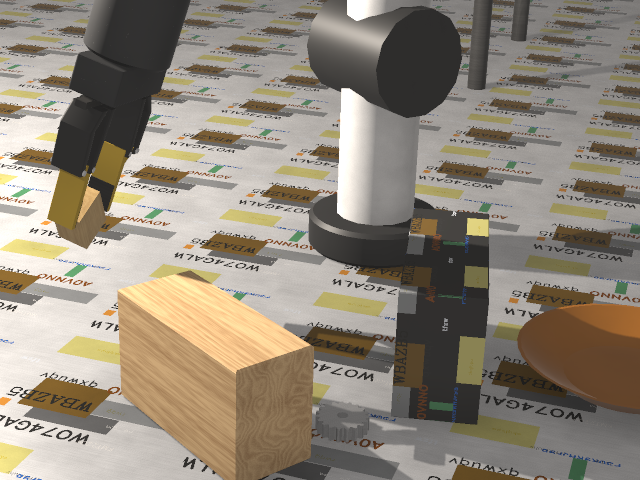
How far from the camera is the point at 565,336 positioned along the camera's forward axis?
0.959 meters

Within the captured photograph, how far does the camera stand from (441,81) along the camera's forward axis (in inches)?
42.18

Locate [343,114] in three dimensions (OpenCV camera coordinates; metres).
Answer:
(0.023, -0.121, 1.101)

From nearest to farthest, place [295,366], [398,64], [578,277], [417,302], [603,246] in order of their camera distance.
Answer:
[295,366]
[417,302]
[398,64]
[578,277]
[603,246]

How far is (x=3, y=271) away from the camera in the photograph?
107.3cm

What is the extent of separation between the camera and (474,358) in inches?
32.41

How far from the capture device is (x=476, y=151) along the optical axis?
57.59 inches

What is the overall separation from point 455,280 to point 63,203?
12.74 inches

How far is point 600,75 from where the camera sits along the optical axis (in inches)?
73.33

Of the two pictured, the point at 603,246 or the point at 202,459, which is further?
the point at 603,246

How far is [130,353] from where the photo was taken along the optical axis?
0.839 meters

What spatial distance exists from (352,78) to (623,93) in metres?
0.829

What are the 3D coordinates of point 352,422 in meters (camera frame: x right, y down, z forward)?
(0.023, 0.131, 0.821)

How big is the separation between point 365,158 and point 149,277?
0.234 meters

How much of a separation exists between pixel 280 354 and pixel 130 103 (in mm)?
306

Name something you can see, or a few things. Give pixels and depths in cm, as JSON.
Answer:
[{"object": "gear", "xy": [342, 422], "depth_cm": 82.1}]

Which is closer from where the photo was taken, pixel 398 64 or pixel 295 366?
pixel 295 366

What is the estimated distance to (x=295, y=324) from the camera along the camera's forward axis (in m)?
0.989
